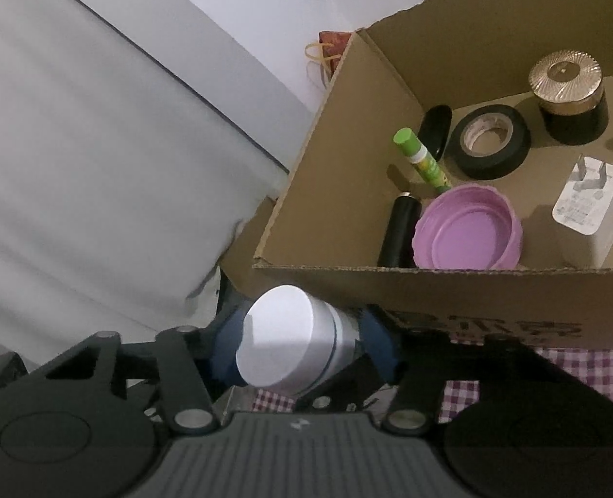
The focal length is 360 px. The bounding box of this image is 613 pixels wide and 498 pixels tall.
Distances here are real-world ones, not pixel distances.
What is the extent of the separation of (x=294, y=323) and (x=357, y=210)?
0.495 feet

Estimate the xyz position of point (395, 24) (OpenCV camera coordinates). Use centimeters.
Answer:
(8.0, -19.8, 27.6)

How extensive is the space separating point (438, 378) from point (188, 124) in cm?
125.8

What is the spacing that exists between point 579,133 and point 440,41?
0.145m

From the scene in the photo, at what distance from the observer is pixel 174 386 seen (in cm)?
6.9

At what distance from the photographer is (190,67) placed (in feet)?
3.387

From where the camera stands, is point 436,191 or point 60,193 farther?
point 60,193

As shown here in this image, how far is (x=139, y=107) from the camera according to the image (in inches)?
41.18

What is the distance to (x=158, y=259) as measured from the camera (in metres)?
1.151

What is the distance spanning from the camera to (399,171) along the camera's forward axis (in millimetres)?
331

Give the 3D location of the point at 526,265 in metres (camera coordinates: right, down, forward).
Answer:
(0.154, 0.013, 0.225)

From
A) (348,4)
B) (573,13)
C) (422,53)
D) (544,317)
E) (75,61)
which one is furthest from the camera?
(348,4)

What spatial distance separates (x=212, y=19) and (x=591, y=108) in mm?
968

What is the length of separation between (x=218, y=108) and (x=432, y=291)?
1186 millimetres

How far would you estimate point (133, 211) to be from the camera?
1.081 metres

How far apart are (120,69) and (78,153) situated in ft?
1.007

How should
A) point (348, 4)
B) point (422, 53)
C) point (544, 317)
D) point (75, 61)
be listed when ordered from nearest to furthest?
point (544, 317) → point (422, 53) → point (75, 61) → point (348, 4)

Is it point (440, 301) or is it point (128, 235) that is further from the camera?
point (128, 235)

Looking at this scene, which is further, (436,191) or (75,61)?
(75,61)

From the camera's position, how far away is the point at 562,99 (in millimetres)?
207

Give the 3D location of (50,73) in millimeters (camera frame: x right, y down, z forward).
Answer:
(-787, -527, 831)

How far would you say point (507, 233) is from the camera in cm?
22.9

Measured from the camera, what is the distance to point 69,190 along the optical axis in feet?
3.046
